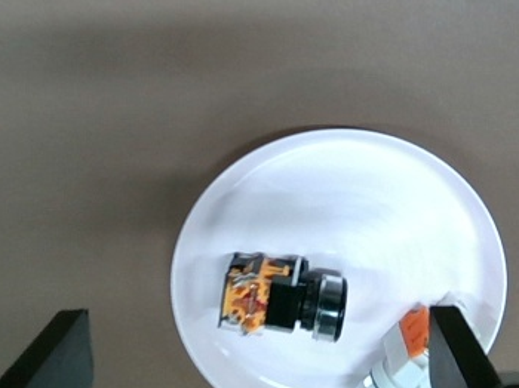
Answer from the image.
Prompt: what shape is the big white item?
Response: It's round, like a flat disc with a raised rim.

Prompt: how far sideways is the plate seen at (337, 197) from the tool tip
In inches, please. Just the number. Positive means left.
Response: -1.4

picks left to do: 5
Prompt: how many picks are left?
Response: 5 picks

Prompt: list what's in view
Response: white plate, two switch-like parts, gripper fingers, brownish-grey surface

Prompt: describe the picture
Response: A wrist camera view of a white plate on a brownish-grey surface, holding a black and orange switch-like part and a white and orange one partly hidden by a gripper finger.

